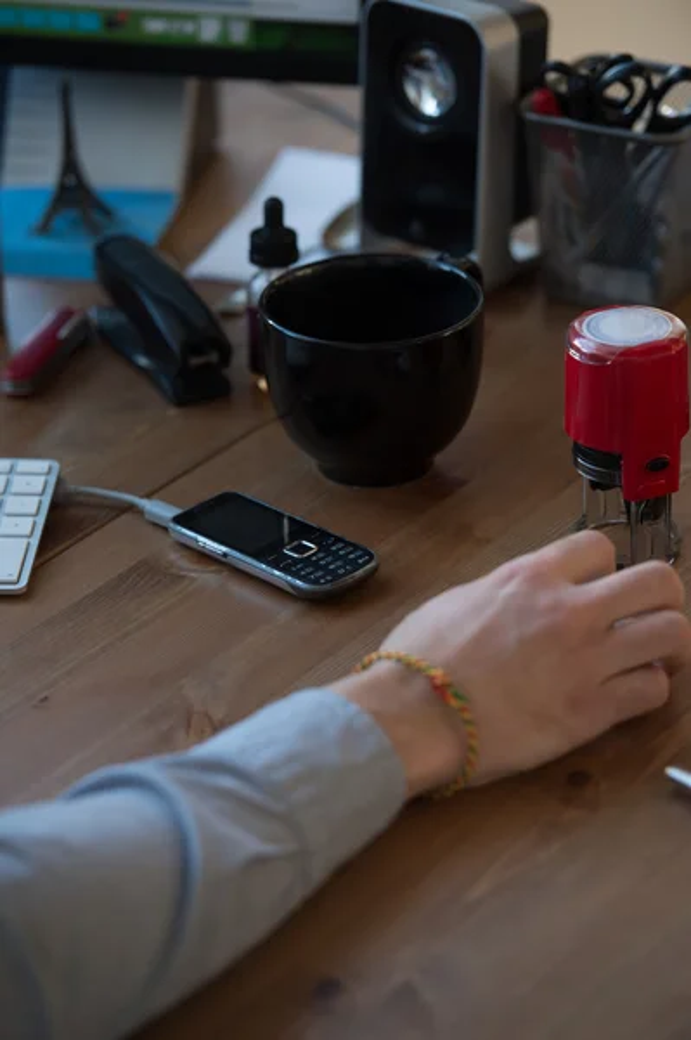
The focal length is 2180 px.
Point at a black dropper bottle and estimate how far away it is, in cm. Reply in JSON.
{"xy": [269, 267], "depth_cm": 111.5}
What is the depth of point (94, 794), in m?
0.819
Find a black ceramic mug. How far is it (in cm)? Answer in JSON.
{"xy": [374, 361], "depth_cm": 98.0}
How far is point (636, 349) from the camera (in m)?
0.905
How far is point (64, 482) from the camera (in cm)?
104.1
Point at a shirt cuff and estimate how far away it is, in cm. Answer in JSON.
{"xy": [319, 770], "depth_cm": 82.1}
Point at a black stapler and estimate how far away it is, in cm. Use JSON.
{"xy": [160, 321], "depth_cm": 111.7}
